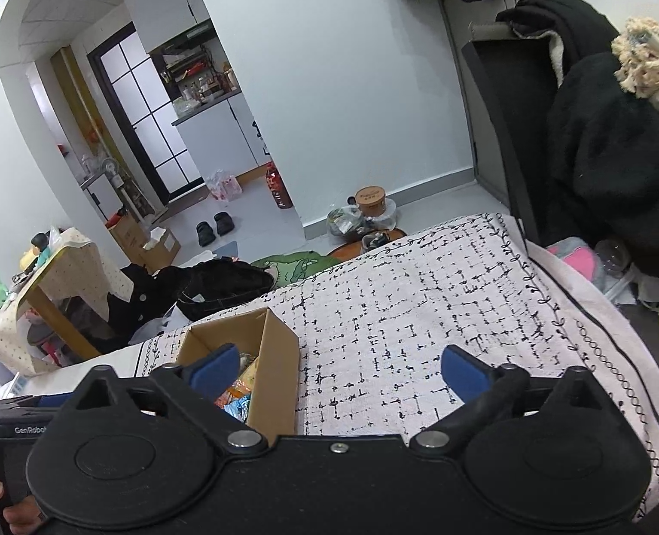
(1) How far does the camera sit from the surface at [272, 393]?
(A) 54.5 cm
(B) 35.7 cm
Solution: (B) 35.7 cm
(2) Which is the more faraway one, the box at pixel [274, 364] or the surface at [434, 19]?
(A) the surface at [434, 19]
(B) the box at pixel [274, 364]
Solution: (A) the surface at [434, 19]
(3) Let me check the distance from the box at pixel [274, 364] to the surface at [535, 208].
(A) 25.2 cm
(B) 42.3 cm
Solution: (B) 42.3 cm
